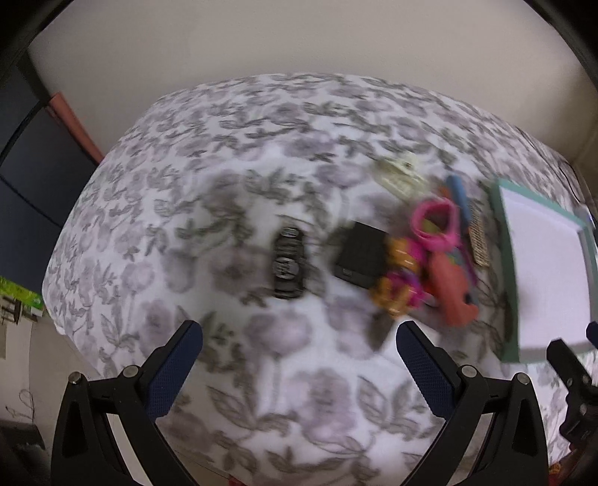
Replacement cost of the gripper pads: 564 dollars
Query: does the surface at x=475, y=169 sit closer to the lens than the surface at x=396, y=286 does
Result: no
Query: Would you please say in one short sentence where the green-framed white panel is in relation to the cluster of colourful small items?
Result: The green-framed white panel is next to the colourful items, on their right.
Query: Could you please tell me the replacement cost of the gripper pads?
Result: 564 dollars
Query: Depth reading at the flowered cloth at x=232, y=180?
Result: The flowered cloth at x=232, y=180 is at a depth of 287 mm.
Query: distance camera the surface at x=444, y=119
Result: The scene depth at the surface at x=444, y=119 is 296 mm.
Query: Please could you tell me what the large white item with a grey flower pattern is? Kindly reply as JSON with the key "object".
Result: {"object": "floral cloth"}
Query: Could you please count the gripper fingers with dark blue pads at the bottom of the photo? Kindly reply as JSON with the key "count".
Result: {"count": 2}
